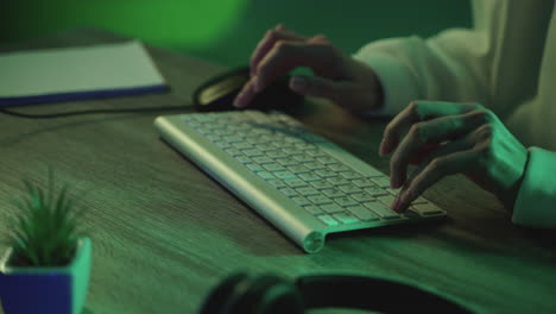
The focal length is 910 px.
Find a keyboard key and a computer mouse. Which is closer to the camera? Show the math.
Keyboard key: at (362, 213), depth ≈ 71.1 cm
Computer mouse: at (232, 87), depth ≈ 100.4 cm
Depths: 71.1 < 100.4
Answer: keyboard key
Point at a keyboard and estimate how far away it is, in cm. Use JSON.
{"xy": [290, 173], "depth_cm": 77.6}
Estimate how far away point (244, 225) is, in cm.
72.3
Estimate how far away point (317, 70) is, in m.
1.023
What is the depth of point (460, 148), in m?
0.735
